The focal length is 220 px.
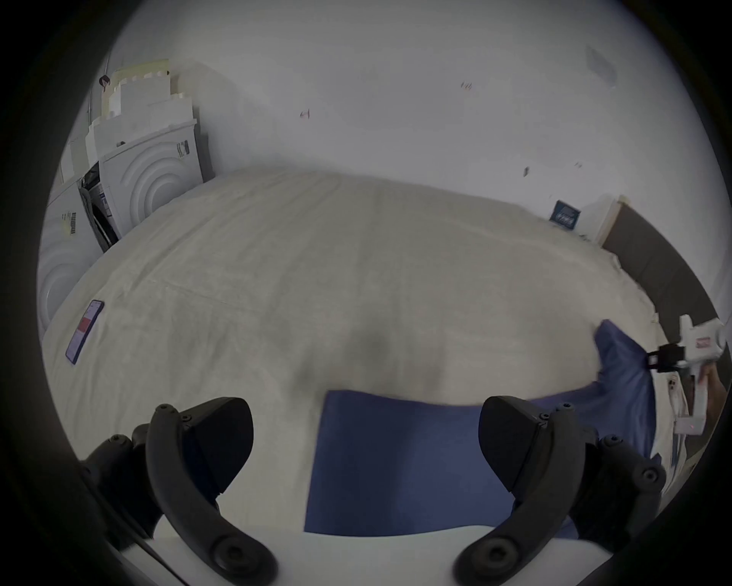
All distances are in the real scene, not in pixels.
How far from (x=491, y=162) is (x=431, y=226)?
1.882 feet

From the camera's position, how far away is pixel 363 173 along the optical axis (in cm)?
84.1

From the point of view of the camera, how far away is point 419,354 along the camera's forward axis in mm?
236

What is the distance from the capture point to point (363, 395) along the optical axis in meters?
0.198

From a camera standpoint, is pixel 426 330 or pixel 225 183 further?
pixel 225 183

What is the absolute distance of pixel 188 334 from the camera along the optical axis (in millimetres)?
218

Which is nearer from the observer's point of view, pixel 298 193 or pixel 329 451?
pixel 329 451

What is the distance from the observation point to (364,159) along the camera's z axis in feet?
2.624

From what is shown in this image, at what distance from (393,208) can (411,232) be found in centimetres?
12.6

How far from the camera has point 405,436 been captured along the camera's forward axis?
17.0cm

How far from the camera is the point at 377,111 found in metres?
0.649

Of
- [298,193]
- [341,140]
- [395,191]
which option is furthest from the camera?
[341,140]

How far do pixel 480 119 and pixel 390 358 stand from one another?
3.034 ft

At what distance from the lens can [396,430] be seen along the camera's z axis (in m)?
0.174

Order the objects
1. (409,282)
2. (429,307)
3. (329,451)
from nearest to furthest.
(329,451)
(429,307)
(409,282)

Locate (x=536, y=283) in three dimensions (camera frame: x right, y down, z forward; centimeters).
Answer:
(34.9, -2.1, 35.6)

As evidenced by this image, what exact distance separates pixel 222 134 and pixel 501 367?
4.627 feet

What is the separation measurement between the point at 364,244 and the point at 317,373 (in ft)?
0.808

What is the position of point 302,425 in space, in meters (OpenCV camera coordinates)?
(-0.060, 0.123, 0.171)

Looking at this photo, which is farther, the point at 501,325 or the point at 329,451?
the point at 501,325

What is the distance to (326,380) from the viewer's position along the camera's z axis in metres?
0.206

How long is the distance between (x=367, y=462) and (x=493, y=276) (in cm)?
35.6

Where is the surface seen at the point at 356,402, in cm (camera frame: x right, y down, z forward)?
(-1.0, 10.6, 19.3)
